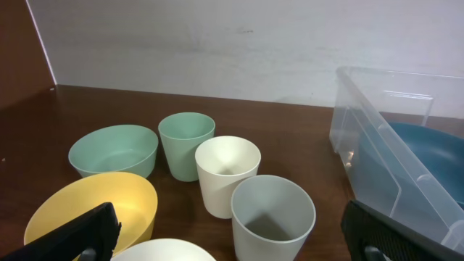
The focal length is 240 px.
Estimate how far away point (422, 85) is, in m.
0.422
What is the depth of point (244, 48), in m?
0.564
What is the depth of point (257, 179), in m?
0.244
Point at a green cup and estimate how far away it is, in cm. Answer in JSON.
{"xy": [185, 127], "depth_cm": 37.2}
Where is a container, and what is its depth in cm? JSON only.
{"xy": [384, 97], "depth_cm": 44.0}
